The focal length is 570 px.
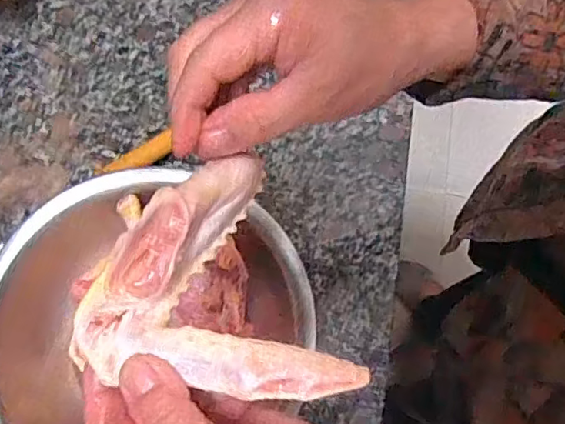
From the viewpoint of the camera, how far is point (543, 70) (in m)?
0.31

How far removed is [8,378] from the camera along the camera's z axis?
1.532 ft

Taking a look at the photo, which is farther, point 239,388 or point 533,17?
point 533,17

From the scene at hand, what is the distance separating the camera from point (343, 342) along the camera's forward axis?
0.55m

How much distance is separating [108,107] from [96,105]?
14 millimetres

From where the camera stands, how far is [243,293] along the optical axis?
1.705ft

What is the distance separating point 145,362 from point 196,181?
7.7 cm

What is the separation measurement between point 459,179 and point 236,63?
1201mm

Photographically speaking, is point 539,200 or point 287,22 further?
point 539,200

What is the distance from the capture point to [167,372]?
0.775 feet

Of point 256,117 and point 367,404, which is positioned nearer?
point 256,117

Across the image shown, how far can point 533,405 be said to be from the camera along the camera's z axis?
31.4 centimetres

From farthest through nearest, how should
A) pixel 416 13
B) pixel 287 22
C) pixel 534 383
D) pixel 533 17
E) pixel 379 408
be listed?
1. pixel 379 408
2. pixel 534 383
3. pixel 533 17
4. pixel 416 13
5. pixel 287 22

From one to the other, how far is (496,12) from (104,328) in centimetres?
22.7

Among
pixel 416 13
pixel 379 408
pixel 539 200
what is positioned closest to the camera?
pixel 416 13

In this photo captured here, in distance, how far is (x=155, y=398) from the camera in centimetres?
22.9

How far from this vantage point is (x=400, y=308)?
4.277ft

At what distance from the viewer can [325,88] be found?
9.18 inches

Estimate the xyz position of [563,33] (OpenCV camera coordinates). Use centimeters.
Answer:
(14.4, -9.1, 29.2)

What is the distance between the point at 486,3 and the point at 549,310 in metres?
0.17

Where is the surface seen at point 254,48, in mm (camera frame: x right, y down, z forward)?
(-11, -65, 227)

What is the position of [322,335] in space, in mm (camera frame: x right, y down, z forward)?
(39, 119, 553)
